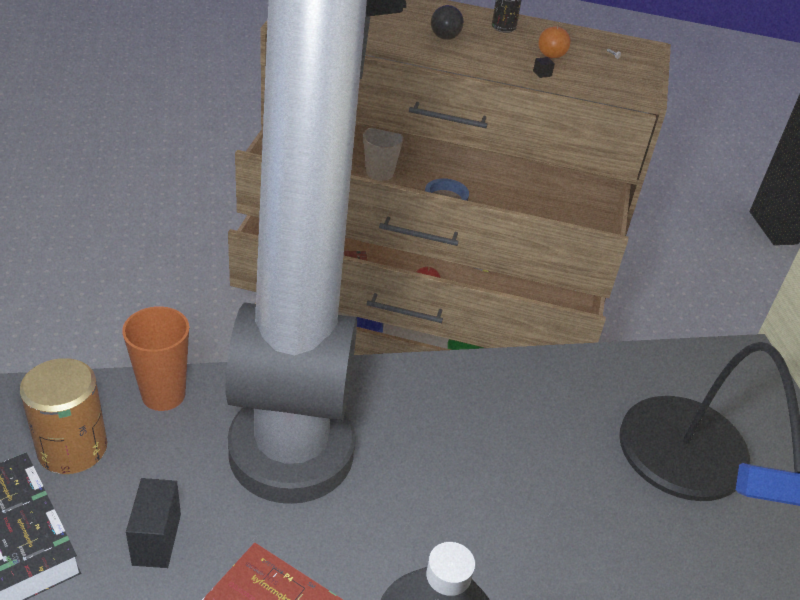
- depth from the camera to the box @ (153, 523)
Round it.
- 89 centimeters.
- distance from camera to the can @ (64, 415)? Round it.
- 93 centimeters.
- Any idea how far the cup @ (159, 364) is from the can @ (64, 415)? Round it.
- 12 centimeters.
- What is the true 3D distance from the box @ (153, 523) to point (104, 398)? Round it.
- 24 centimeters.
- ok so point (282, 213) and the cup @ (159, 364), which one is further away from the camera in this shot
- The cup @ (159, 364).
